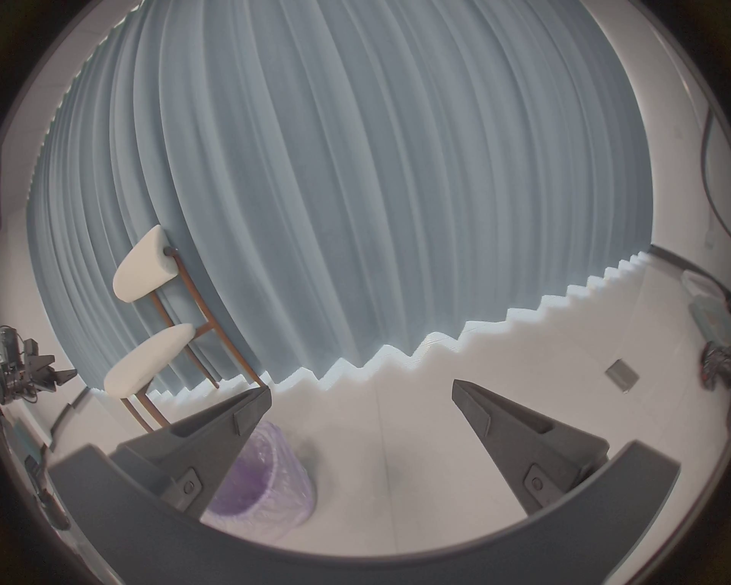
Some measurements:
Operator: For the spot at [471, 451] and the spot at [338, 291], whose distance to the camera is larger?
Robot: the spot at [338, 291]
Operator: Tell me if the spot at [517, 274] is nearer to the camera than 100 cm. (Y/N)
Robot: Y
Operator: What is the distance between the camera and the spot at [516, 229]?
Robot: 57.8 cm
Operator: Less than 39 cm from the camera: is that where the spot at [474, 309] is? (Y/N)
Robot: N
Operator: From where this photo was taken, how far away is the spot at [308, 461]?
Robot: 46.6 cm
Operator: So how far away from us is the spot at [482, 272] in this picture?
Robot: 65.2 cm
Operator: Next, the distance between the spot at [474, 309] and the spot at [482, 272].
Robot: 15.7 cm
